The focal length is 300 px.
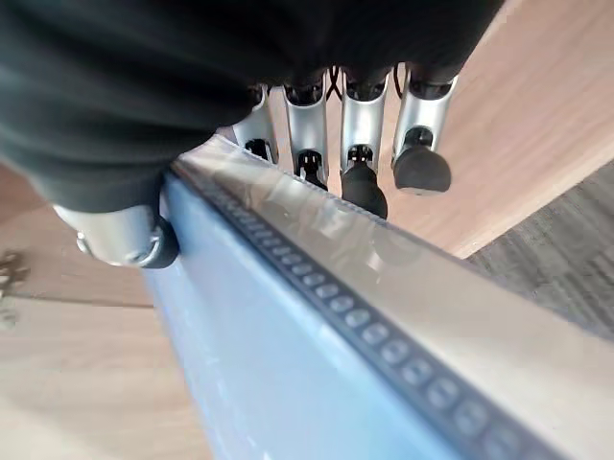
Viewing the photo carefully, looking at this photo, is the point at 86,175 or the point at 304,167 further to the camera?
the point at 304,167

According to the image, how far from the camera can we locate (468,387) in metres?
0.045

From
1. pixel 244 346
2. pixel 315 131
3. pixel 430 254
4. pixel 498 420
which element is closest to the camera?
pixel 498 420

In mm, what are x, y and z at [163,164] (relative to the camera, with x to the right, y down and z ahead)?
(-34, -21, 81)

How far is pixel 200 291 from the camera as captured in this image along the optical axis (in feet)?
0.370

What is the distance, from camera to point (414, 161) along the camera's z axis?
130mm

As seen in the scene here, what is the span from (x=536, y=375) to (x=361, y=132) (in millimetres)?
116

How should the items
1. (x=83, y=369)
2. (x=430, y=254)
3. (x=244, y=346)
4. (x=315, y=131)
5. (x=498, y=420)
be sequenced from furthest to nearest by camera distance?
(x=83, y=369) → (x=315, y=131) → (x=244, y=346) → (x=430, y=254) → (x=498, y=420)

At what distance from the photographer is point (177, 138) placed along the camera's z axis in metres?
0.067

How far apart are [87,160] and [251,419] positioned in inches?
3.76

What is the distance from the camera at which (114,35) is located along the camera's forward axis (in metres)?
0.040

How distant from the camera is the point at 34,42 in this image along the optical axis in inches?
1.43

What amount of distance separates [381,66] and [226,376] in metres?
0.115

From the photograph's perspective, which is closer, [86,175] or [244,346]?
[86,175]

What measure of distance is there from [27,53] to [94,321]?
0.497 metres

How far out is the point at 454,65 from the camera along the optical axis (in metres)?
0.072

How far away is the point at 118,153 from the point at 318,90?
78 mm

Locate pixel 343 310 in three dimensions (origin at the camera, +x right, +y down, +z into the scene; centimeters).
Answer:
(1.0, 1.2, 5.8)

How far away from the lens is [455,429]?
4.2 centimetres

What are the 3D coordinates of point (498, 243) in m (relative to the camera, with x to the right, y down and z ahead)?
(0.337, -0.001, 0.499)

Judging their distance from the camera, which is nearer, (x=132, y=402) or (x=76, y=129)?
(x=76, y=129)

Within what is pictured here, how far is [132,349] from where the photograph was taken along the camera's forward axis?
17.96 inches

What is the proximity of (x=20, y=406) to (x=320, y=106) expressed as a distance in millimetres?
494
